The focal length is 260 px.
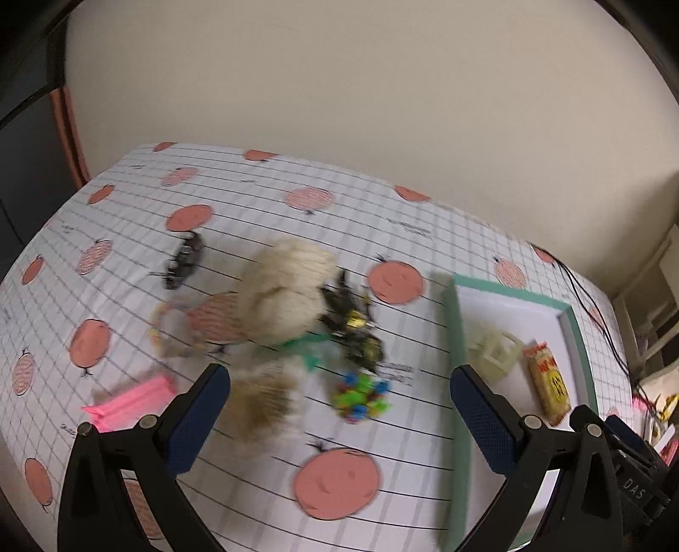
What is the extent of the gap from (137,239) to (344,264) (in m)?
0.292

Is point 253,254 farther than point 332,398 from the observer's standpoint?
Yes

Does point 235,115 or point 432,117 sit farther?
point 235,115

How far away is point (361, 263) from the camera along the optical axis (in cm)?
30.1

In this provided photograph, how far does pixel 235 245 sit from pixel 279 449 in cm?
22.8

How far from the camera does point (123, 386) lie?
0.173 metres

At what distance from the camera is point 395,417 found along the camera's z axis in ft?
0.661

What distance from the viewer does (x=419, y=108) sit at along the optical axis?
34.8 cm

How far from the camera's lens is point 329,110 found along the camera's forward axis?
39.7 cm

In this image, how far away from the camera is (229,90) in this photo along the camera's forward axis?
40.0 centimetres

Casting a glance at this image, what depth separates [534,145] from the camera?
0.306 meters

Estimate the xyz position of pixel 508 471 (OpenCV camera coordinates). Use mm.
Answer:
(52, 55, 52)

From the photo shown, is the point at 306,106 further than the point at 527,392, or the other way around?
the point at 306,106

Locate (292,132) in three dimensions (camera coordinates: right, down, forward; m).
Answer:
(-0.090, -0.315, 0.440)

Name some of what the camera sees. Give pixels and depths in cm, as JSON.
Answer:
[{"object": "tablecloth", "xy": [425, 238], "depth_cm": 34.6}]

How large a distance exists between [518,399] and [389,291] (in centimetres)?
19.4

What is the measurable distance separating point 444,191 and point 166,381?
20.21 inches

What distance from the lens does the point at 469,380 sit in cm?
8.8
